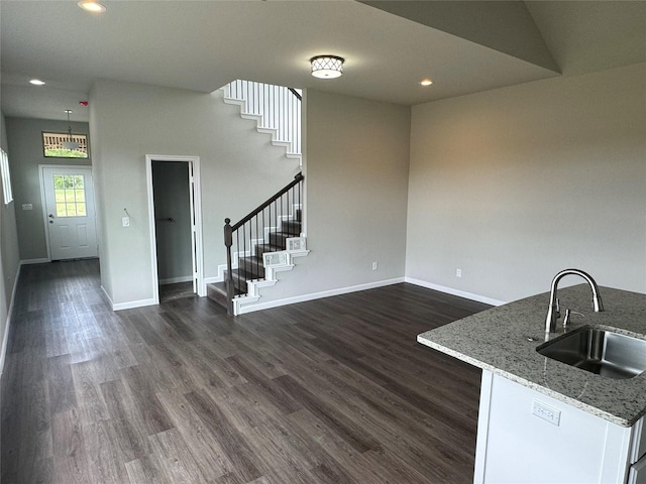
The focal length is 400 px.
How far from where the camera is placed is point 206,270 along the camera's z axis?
594 centimetres

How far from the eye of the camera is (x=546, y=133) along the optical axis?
4.67 m

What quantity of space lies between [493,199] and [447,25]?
2.73 m

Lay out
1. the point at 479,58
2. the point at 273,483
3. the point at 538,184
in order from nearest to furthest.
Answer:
the point at 273,483
the point at 479,58
the point at 538,184

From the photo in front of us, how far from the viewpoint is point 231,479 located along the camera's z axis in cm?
223

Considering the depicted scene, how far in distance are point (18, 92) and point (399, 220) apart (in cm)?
589

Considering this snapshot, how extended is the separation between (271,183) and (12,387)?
4.16 metres

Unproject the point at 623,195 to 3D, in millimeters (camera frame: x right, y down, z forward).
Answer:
(3113, -487, 4098)

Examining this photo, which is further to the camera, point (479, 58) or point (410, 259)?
point (410, 259)

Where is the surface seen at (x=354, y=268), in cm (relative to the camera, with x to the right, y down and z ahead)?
(49, 42, 614)

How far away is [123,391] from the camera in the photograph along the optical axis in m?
3.17

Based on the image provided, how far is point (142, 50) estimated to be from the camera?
3729 millimetres

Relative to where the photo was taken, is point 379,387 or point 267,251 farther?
point 267,251

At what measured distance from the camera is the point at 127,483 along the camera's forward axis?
7.20 feet

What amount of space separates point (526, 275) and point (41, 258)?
9.20 meters

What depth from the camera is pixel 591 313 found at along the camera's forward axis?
7.44ft

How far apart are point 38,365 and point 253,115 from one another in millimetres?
4194

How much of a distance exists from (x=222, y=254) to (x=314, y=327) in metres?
2.18

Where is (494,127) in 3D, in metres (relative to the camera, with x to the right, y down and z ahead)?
(2.25, -1.51, 5.20)

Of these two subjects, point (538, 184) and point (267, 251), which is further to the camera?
point (267, 251)

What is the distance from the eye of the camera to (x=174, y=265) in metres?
6.54

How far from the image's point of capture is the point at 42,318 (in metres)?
4.95

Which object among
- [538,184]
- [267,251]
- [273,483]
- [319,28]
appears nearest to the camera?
[273,483]
